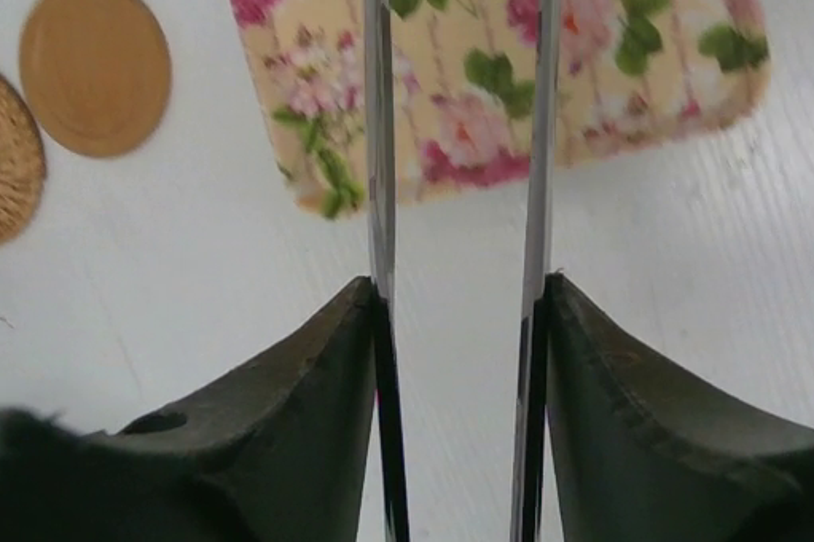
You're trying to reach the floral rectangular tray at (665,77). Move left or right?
right

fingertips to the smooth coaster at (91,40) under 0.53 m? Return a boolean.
true

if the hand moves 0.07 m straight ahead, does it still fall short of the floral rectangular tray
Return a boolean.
true

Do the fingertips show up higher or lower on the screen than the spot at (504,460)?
higher

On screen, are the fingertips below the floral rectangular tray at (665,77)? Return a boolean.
true

